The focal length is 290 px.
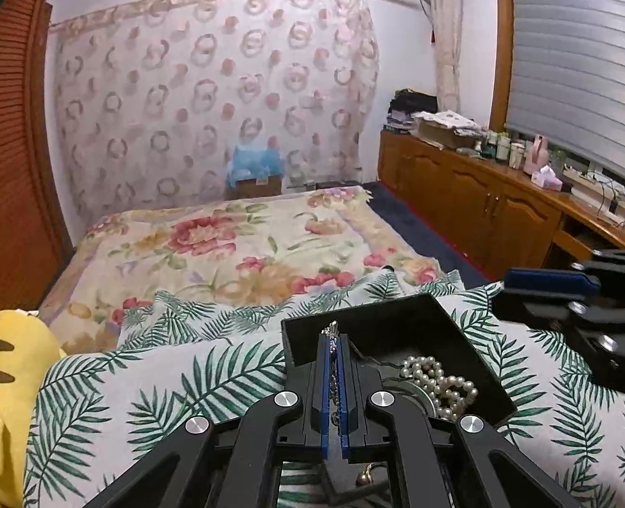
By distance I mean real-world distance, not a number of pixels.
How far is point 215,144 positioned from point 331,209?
107.7 cm

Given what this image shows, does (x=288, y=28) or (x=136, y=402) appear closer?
(x=136, y=402)

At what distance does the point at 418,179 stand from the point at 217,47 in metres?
1.618

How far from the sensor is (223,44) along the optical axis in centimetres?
142.0

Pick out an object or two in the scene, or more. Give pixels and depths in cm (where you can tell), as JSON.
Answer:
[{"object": "pearl necklace", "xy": [441, 385]}, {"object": "yellow plush toy", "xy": [0, 374]}, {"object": "floral quilt", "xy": [241, 244], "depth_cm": 97.5}, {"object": "black open jewelry box", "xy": [445, 323], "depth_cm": 20.6}, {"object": "palm-leaf cloth", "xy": [157, 383], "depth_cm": 20.5}, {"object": "wooden cabinet", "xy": [473, 193], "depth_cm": 134.8}]

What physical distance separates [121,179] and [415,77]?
230.2cm

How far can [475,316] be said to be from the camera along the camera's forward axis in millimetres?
275

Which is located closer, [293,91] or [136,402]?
[136,402]

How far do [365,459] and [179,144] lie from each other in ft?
6.585

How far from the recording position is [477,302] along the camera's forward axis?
0.951ft

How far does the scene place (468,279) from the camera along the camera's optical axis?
79.0 centimetres

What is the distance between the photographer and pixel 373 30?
1609 millimetres

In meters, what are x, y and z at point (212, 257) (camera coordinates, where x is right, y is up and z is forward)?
(-0.327, -0.008, 0.897)

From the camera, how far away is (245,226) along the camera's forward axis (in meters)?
1.083

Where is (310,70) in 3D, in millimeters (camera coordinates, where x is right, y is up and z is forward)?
(-36, 1271, 1685)

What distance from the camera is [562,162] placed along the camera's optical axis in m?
1.045

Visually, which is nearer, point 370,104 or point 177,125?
point 177,125

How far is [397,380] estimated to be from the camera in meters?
0.213
